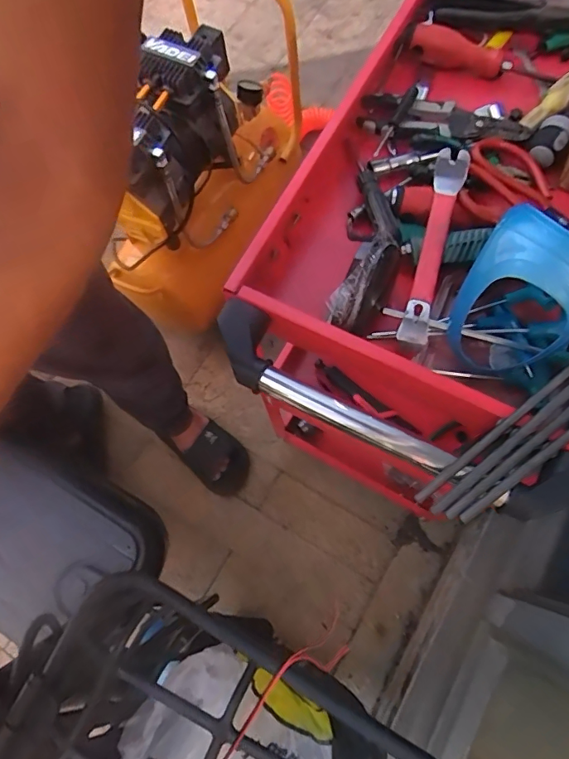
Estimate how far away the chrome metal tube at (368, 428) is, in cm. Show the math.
Edges: (260, 377), (446, 466)
Real size ≈ 16.5 cm
Apparent size = √((446 − 260)² + (466 − 377)²) = 206 px
Focal length ≈ 490 px
Depth = focal length × real size / apparent size = 490 × 16.5 / 206 = 39.2 cm
